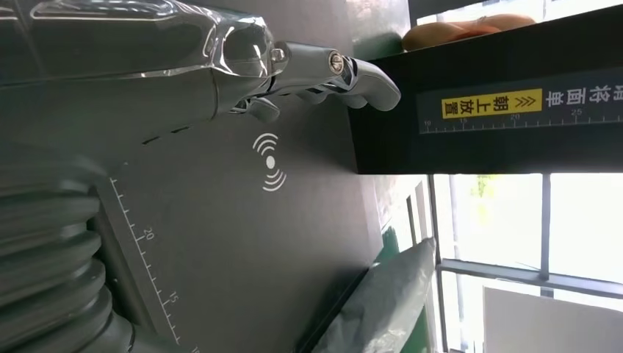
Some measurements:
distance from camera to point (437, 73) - 11 in
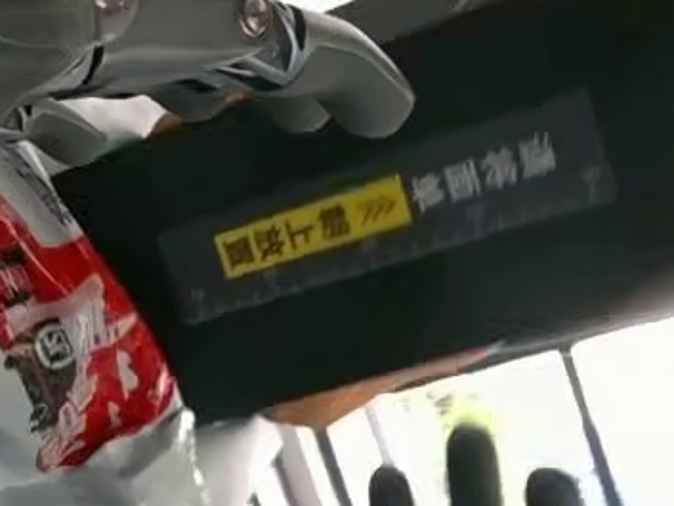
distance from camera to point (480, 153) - 12 in
